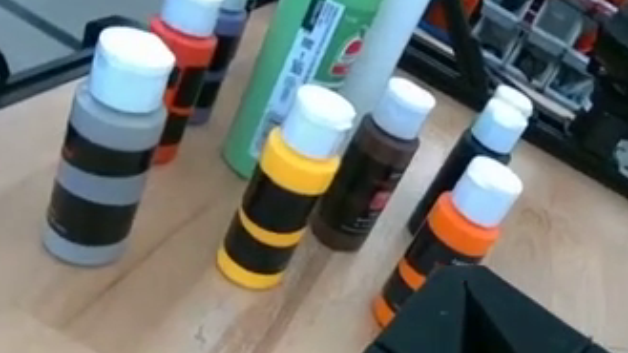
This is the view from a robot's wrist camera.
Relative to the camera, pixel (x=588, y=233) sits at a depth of 50 cm.
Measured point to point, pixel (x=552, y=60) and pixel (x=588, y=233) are 184 cm apart.
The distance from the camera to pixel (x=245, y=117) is 36 cm.
